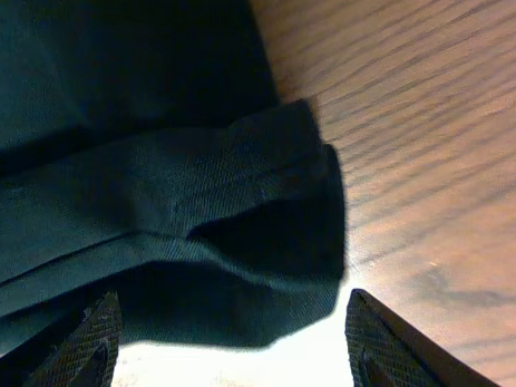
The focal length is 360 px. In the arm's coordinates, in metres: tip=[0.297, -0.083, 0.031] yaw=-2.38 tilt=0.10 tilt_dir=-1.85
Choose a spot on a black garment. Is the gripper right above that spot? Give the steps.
Black garment: pixel (100, 164)
Where the gripper would land: (223, 233)
Error right in the picture: about -0.036 m
Error up in the picture: about 0.033 m
Picture right, in the arm's axes = (cos(yaw), sin(yaw)) = (cos(-2.38), sin(-2.38)) = (-0.724, -0.690)
Picture up, in the arm's axes = (-sin(yaw), cos(yaw)) = (0.690, -0.724)
Move = error right * picture right + error up * picture up = -0.036 * (-0.724, -0.690) + 0.033 * (0.690, -0.724) = (0.049, 0.001) m
Target = tip + move = (0.297, -0.083) + (0.049, 0.001) = (0.346, -0.082) m
Length of the move = sqrt(0.049^2 + 0.001^2) = 0.049 m
Lined up (within 0.02 m)? 0.049 >= 0.02, so no
